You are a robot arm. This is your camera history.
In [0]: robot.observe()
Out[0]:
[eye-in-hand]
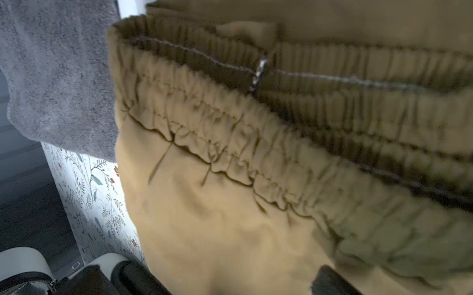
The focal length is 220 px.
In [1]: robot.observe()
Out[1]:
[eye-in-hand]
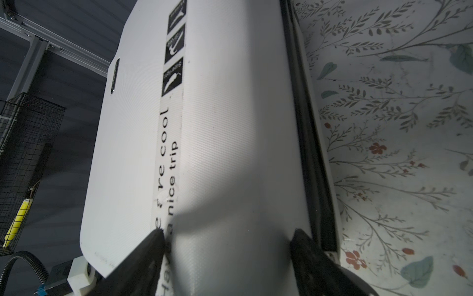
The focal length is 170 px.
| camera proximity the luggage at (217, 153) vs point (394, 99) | the luggage at (217, 153) |
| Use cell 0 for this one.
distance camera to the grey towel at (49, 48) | 19.5 centimetres |
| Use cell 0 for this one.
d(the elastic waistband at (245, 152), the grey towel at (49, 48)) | 22.9 centimetres |
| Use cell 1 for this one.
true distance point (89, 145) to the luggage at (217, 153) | 75.9 centimetres |
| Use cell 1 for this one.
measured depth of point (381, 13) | 23.2 centimetres |
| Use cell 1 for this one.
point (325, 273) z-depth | 6.7 centimetres |
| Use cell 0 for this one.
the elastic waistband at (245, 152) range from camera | 10.2 centimetres |
